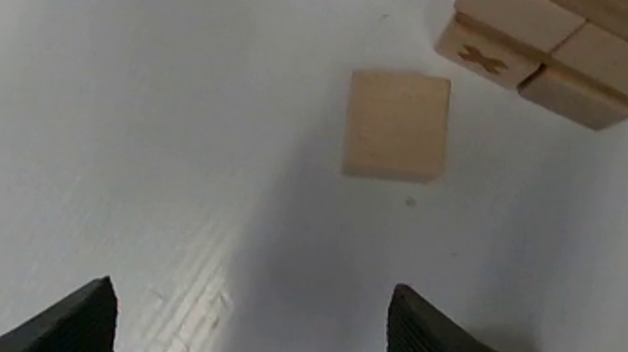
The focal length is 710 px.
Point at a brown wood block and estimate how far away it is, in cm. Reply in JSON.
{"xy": [396, 118], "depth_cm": 21.2}
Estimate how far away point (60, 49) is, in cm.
25.1
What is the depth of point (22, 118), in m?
0.25
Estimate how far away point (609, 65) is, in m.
0.18
